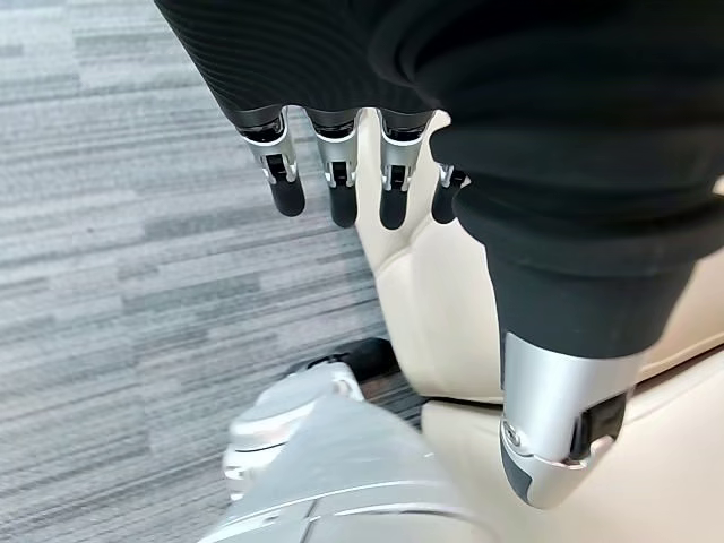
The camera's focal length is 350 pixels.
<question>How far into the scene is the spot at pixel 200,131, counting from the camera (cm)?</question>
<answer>about 63.3 centimetres</answer>
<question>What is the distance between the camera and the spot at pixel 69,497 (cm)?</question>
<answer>about 47.2 centimetres</answer>
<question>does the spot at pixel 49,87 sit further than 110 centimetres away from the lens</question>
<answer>no</answer>
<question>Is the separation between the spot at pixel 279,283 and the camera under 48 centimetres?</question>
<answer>no</answer>
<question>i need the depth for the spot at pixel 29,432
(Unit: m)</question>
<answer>about 0.477 metres</answer>
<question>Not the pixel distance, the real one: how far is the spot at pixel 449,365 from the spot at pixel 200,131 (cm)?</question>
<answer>about 58.7 centimetres</answer>
